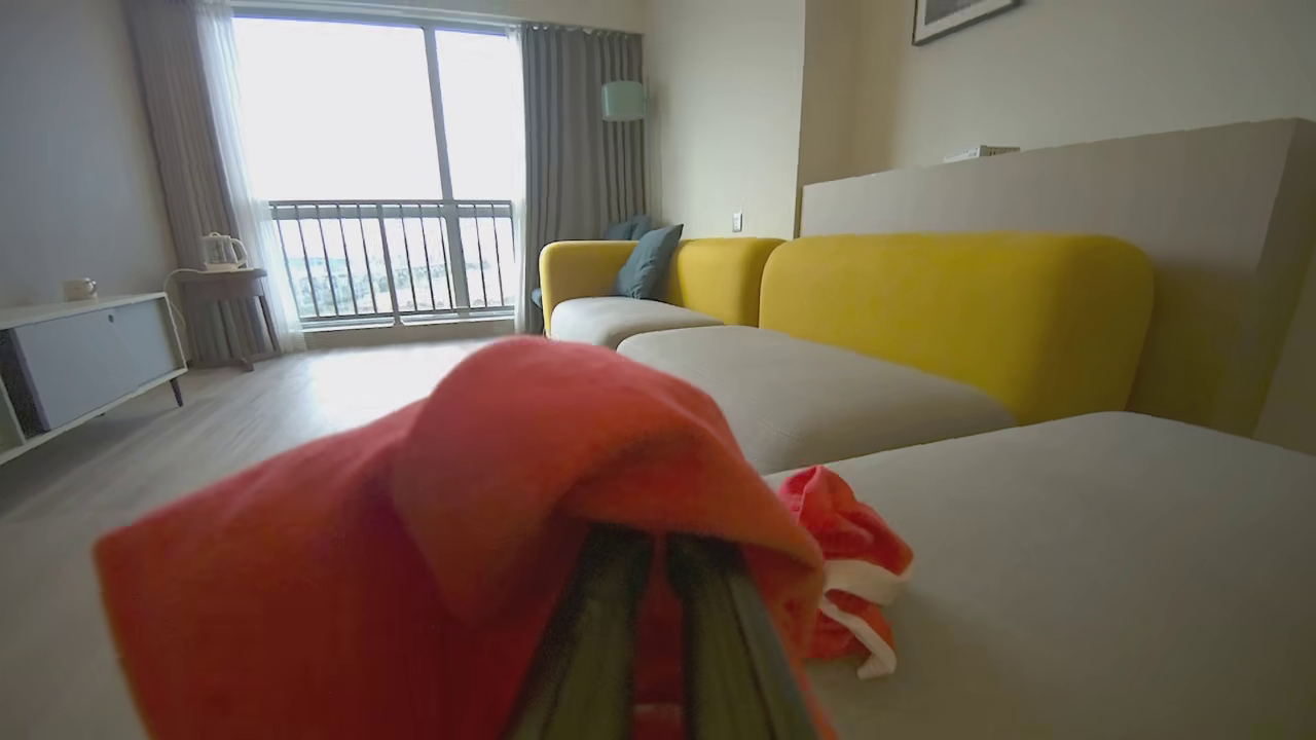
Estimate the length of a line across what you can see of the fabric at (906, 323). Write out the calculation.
True span ≈ 103.5 cm
Edge pixels: (761, 318), (1144, 332)
Span in the image = √((1144 − 761)² + (332 − 318)²) = 383 px
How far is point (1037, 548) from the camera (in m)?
0.458
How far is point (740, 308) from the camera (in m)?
1.918
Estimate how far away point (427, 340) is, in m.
3.401
